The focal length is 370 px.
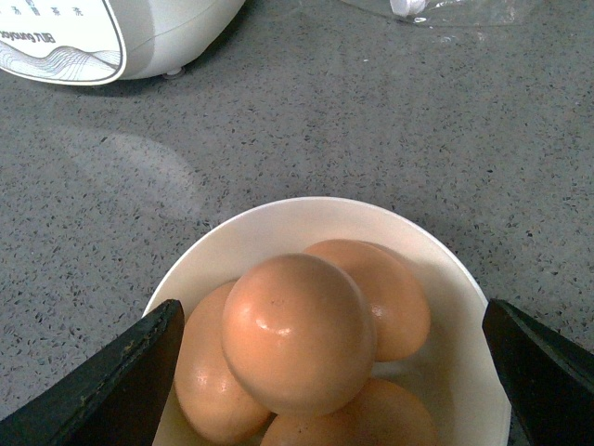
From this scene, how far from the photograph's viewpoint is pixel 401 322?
12.5cm

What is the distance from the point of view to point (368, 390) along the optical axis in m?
0.11

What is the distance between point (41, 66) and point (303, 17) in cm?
20.9

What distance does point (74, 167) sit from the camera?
24.6cm

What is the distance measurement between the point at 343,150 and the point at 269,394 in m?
0.16

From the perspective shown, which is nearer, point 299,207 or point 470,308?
point 470,308

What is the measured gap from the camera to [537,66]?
0.816ft

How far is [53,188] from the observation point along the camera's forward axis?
0.779 ft

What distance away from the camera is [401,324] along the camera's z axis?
0.410ft

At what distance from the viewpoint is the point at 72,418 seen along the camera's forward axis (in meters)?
0.06

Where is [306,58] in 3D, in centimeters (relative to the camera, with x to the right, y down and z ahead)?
(0.6, -13.1, 28.6)

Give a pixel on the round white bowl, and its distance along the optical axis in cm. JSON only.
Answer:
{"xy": [251, 240], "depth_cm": 14.7}

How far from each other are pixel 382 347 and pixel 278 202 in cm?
6.5

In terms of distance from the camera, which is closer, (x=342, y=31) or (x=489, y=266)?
(x=489, y=266)

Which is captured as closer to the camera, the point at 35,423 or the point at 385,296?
the point at 35,423

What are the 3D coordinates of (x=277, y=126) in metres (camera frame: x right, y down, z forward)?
(-0.014, -0.066, 0.244)

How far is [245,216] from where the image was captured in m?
0.14

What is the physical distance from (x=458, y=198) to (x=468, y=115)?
68 millimetres

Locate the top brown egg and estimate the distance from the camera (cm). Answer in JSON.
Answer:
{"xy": [297, 345], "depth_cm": 8.5}
